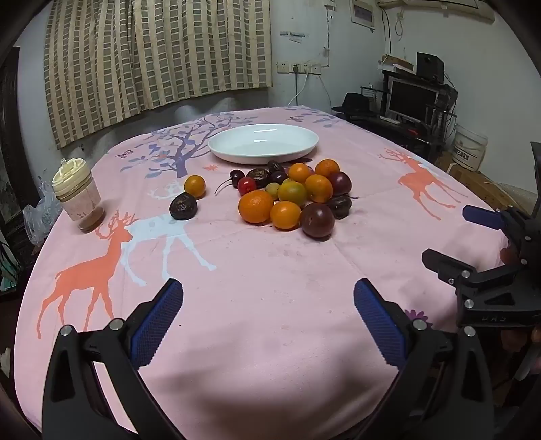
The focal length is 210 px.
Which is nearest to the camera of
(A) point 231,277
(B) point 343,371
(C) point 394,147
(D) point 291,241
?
(B) point 343,371

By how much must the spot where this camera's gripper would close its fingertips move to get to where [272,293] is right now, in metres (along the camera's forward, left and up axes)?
(0.059, -0.005, -0.033)

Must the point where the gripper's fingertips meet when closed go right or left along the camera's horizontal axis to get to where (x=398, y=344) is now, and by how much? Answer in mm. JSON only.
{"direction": "right", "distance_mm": 49}

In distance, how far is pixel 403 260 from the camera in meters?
0.200

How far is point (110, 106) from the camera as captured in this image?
2.404 feet

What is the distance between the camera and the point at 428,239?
0.221 m

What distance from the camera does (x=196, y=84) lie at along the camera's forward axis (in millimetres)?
920

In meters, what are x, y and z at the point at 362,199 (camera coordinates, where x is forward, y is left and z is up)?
(0.298, -0.148, 0.036)

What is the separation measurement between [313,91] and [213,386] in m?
1.611

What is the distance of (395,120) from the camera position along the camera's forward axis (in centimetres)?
106.0

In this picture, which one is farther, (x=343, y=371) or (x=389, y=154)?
(x=389, y=154)

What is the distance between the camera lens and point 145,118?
38.37 inches

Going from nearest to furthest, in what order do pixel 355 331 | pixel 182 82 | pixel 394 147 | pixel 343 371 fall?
1. pixel 343 371
2. pixel 355 331
3. pixel 394 147
4. pixel 182 82

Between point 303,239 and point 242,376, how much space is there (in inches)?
6.45

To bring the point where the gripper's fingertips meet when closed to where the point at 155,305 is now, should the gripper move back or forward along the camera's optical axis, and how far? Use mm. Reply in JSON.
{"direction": "back", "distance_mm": 53}

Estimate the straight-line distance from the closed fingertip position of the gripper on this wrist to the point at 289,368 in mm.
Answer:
80

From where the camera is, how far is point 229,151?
0.468 meters

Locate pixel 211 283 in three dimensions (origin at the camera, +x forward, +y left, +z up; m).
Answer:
(0.202, 0.058, -0.063)

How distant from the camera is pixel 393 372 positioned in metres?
0.113

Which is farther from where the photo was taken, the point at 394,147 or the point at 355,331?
the point at 394,147

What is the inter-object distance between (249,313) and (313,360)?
0.234 feet

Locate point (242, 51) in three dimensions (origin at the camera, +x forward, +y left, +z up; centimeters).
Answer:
(84.9, 13.7, 93.6)

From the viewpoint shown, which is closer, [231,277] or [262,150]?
[231,277]

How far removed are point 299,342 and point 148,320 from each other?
12.6cm

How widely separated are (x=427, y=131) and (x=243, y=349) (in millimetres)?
1317

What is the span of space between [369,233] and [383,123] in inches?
45.62

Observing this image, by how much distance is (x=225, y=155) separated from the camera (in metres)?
0.377
